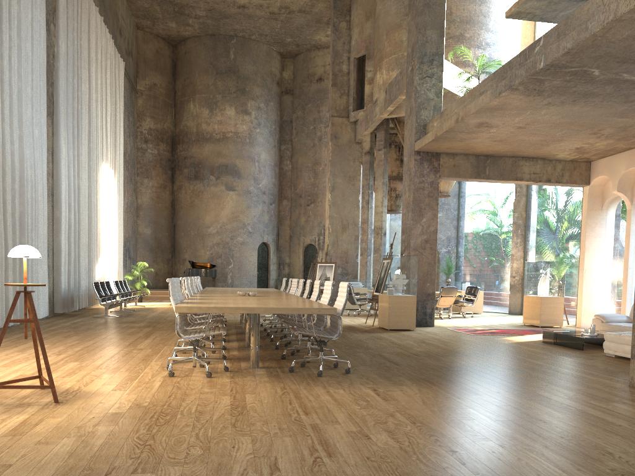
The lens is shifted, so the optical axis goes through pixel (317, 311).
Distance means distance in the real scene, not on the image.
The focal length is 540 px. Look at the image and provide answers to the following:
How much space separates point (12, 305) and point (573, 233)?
3512 cm

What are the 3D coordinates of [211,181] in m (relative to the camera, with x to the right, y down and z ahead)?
(-4.72, -5.82, 24.32)

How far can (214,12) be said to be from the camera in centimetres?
2191

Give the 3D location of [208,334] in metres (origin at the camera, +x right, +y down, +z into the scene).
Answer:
(-1.14, 0.24, 5.69)

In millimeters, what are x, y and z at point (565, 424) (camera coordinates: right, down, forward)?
(1876, 856, 4117)

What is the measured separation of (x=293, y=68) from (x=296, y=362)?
2326 cm

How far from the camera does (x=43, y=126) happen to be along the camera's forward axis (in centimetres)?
1136

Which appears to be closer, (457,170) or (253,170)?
(457,170)

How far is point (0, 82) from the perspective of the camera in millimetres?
9308

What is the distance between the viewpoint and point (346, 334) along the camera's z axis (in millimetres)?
10140

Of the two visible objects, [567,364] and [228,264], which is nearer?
[567,364]

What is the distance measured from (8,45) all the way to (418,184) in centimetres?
823

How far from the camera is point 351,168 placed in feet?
61.4

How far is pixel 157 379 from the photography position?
5542 mm

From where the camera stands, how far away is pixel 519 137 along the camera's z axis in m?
10.6

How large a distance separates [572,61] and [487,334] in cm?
520

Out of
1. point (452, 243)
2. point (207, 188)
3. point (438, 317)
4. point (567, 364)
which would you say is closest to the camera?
point (567, 364)

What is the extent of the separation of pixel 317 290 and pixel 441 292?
23.9 feet

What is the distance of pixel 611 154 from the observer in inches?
465

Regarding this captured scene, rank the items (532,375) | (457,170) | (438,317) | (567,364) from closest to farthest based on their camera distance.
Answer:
1. (532,375)
2. (567,364)
3. (457,170)
4. (438,317)

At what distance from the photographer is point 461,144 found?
11177 mm

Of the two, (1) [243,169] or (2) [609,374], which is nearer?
(2) [609,374]

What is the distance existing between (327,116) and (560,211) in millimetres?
17880
